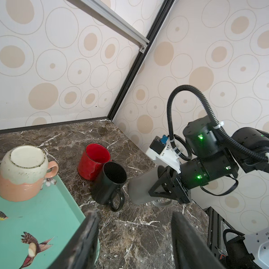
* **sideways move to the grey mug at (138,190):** Right 1.6 centimeters
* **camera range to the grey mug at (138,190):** 41.6 centimeters
